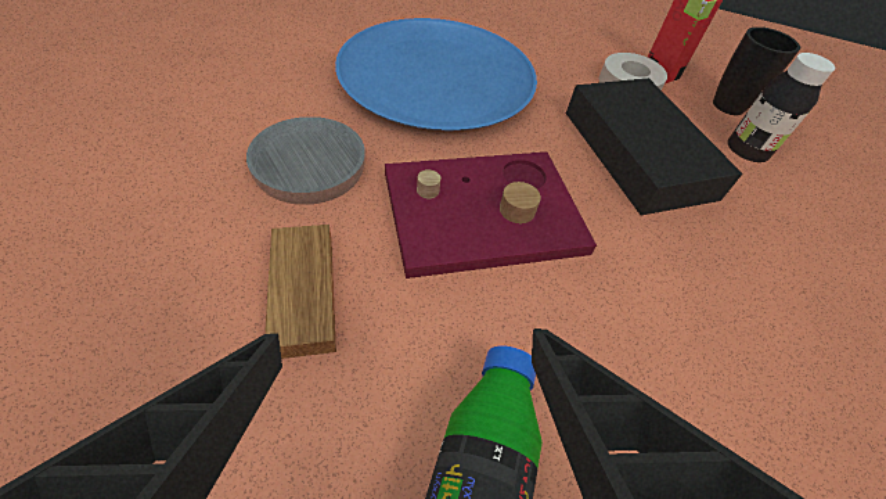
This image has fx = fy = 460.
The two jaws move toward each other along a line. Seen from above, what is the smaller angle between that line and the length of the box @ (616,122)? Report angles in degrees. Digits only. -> 75
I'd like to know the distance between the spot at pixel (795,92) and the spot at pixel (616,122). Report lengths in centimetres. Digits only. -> 15.1
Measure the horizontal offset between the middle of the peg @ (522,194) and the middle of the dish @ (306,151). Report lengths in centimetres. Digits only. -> 17.8
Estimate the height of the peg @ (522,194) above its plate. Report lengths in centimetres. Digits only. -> 1.7
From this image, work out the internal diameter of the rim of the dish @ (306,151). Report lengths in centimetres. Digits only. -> 8.7
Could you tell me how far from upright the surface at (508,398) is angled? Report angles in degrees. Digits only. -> 67
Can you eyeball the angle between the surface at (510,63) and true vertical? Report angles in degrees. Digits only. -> 69
